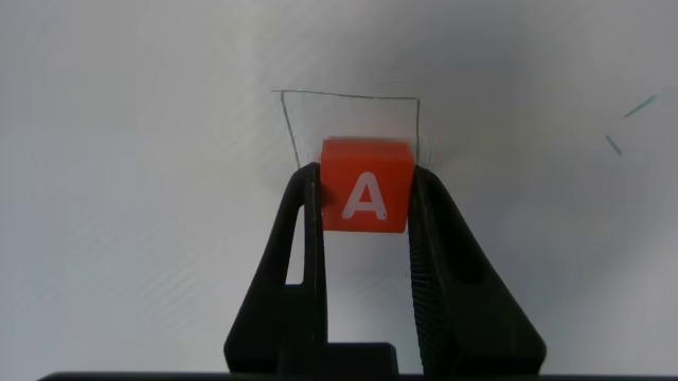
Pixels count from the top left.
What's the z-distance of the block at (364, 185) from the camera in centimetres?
11.1 centimeters.

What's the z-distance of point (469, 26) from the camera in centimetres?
10.9 centimeters.

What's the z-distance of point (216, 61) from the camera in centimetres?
11.9 centimeters.

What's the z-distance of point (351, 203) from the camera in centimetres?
11.4 centimeters.

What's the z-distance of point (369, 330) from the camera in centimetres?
16.3 centimeters.

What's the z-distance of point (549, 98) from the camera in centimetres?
11.6 centimeters.

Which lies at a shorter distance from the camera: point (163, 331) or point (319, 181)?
Point (319, 181).

